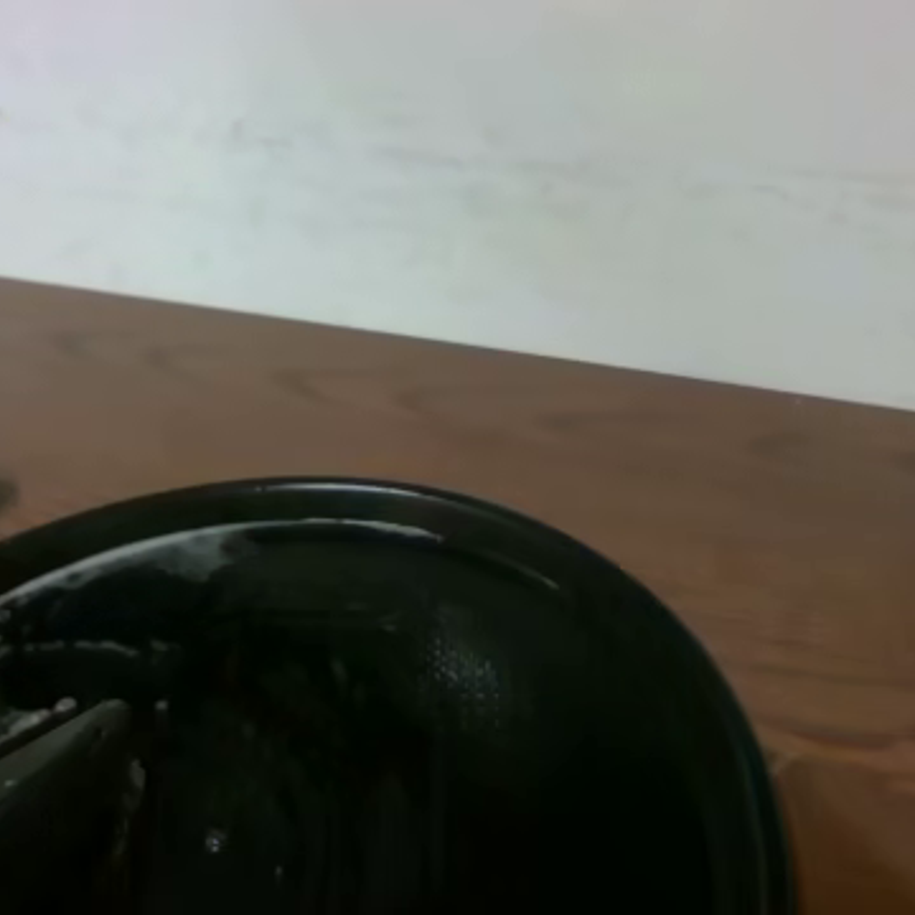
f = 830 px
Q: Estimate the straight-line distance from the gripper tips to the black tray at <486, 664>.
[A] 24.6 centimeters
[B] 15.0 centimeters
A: A
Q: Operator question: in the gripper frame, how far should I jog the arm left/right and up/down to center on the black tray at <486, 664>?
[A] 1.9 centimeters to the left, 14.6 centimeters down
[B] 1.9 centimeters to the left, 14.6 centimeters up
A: A
